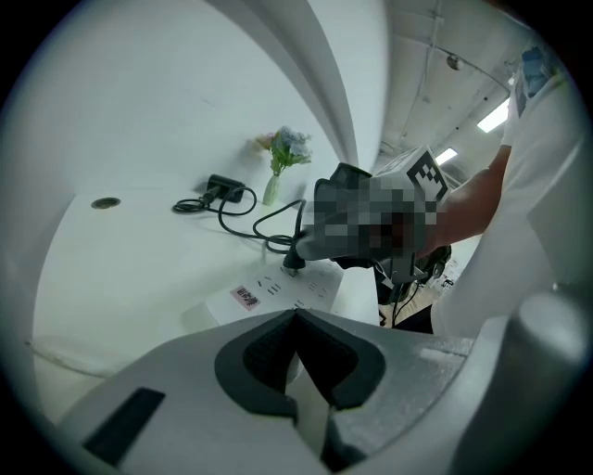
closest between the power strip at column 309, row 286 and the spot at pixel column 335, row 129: the power strip at column 309, row 286
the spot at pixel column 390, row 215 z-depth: 12 cm
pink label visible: 1
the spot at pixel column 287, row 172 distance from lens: 83 cm
